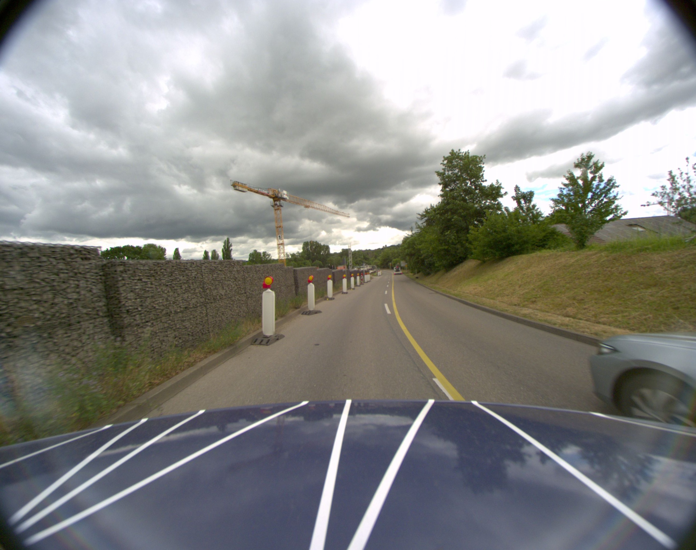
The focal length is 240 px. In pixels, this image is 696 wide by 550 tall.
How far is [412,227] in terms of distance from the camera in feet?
129

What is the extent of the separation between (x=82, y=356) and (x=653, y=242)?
1530 centimetres

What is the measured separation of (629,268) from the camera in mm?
8097

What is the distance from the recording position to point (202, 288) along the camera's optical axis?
18.4ft

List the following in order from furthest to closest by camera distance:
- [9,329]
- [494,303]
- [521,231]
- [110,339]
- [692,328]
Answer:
[521,231] > [494,303] > [692,328] > [110,339] > [9,329]

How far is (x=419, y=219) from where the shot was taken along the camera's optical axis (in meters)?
43.0

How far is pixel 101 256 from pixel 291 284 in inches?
3809

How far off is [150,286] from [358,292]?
1827 cm

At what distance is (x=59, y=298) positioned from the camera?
310 centimetres

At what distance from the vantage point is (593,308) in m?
7.17

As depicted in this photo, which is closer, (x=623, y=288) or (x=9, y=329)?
(x=9, y=329)

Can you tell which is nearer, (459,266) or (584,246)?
(584,246)

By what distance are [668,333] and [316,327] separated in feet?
26.9

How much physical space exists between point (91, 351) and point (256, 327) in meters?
4.00

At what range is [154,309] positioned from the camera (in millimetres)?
4307

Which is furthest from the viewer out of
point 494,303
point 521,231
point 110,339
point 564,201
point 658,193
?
point 521,231

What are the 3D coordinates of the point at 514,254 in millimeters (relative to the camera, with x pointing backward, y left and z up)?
(-18294, -12356, 1704)

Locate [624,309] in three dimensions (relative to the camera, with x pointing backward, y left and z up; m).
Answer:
(-6.42, -7.22, -0.84)

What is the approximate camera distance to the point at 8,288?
2.67 meters

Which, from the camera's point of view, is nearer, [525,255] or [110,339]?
[110,339]

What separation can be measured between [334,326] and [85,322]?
18.4 ft

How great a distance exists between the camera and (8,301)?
265 cm

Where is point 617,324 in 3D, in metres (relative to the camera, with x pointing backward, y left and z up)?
(-5.99, -6.58, -1.15)
